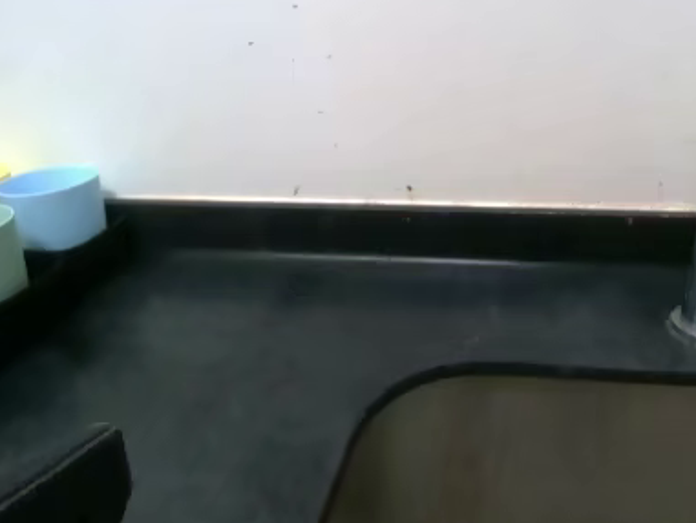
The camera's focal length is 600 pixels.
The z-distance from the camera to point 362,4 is 44.7 centimetres.
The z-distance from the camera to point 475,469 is 36.8 centimetres.
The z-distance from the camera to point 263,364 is 39.4 centimetres.
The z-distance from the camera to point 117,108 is 53.3 centimetres.
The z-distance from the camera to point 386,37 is 45.4 centimetres.
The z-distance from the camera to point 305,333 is 42.0 centimetres.
